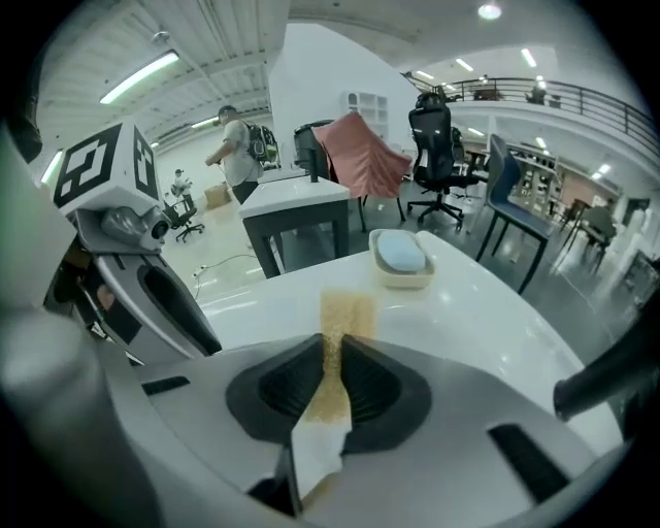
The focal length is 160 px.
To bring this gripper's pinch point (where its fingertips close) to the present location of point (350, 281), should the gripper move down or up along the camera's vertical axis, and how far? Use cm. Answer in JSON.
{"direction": "up", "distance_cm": 2.9}

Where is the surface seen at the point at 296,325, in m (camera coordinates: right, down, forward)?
(-0.036, 0.065, 0.150)

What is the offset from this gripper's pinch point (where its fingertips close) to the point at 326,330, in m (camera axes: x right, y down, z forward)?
(0.003, -0.003, 0.001)

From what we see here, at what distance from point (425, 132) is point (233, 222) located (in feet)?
9.398

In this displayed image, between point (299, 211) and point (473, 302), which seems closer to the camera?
point (473, 302)

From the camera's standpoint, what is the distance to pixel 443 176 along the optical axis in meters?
1.042

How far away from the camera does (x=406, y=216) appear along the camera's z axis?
1.487 m

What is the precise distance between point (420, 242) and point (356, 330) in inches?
6.28

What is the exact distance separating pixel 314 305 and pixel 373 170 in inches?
44.96

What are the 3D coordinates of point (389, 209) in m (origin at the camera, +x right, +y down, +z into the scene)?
(0.641, -0.582, 1.644)

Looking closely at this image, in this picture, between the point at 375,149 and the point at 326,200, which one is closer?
the point at 326,200

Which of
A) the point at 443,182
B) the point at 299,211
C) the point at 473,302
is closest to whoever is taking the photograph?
the point at 473,302

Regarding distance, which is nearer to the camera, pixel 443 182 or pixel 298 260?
pixel 298 260

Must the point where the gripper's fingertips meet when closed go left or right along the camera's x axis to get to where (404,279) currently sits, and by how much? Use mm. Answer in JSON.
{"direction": "right", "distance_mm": 87}

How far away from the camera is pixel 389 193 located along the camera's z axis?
1.219 m

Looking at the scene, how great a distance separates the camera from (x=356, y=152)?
3.063 ft

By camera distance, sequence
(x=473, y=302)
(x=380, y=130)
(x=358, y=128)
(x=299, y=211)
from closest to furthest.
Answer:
(x=473, y=302), (x=299, y=211), (x=358, y=128), (x=380, y=130)

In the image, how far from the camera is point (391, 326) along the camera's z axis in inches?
5.57

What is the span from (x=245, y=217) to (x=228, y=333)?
457 mm

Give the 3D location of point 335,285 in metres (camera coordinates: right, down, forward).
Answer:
(0.004, 0.029, 0.187)

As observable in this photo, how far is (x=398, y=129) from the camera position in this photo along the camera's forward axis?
8.995 ft

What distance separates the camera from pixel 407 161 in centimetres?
106.4

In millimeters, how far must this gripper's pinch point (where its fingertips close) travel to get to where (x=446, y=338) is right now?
119

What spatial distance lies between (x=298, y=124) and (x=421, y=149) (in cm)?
178.6

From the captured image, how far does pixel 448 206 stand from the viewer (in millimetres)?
1355

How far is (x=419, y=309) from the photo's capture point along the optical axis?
0.490ft

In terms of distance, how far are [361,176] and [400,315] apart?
1114 millimetres
